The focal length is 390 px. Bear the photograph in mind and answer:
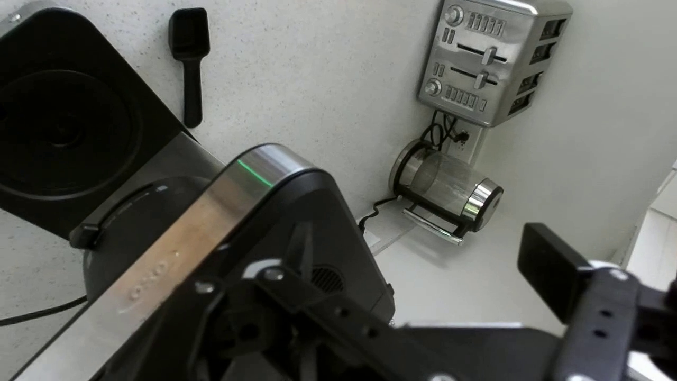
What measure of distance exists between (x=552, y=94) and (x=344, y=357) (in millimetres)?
1070

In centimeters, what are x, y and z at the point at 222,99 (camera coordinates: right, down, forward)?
(-15.5, -11.9, 50.4)

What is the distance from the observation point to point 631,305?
0.313 ft

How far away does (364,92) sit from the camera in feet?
2.408

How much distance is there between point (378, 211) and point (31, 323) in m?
0.731

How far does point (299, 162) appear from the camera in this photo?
0.179 meters

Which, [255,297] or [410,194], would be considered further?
[410,194]

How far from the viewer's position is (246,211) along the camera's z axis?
0.160 m

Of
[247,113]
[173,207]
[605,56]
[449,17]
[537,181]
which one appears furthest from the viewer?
[537,181]

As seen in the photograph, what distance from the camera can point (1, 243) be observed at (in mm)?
385

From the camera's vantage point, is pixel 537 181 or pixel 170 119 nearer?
pixel 170 119

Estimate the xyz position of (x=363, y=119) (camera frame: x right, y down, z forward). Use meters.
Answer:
(0.043, -0.144, 0.776)

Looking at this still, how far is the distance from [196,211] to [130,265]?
0.033 m

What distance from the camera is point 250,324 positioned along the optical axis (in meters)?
0.114

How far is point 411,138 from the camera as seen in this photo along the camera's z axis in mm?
989

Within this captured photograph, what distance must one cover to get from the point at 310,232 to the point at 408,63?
0.725 metres

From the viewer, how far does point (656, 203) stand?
0.590m

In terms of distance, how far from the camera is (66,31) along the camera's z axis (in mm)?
321

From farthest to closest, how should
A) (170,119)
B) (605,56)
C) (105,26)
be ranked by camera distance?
(605,56), (170,119), (105,26)

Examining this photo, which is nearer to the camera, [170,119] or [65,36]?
[65,36]

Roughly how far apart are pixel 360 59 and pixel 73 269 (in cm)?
52.2

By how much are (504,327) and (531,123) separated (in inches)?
41.92

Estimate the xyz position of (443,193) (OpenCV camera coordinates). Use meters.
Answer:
(0.256, 0.004, 0.974)
